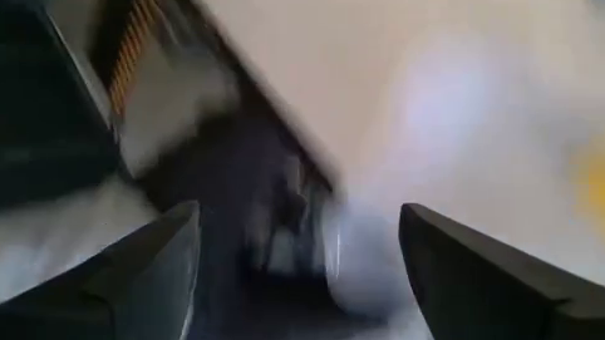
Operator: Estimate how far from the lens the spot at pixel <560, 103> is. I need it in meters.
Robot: Its depth is about 0.22 meters.
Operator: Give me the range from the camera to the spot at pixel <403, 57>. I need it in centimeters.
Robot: Estimated at 27 centimeters.
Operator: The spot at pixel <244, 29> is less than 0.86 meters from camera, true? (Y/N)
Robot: Y
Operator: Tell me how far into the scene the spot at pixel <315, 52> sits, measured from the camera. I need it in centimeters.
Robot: 31 centimeters.
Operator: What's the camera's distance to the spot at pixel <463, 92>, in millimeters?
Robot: 248 millimeters.
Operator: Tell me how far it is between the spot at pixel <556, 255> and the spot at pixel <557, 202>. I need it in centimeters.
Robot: Close to 3 centimeters.
